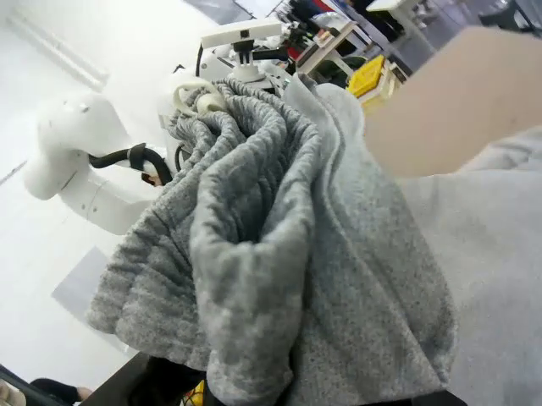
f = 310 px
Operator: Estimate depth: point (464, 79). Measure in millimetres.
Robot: approximately 439 millimeters
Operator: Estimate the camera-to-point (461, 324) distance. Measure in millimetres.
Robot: approximately 234 millimeters
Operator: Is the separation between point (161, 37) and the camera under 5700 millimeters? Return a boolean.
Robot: true
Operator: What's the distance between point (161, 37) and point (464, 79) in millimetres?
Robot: approximately 3966 millimeters
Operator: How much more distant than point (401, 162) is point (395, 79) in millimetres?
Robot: approximately 1106 millimeters
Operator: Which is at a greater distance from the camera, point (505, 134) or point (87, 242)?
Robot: point (87, 242)
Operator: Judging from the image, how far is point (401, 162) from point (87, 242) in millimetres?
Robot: approximately 2921 millimeters
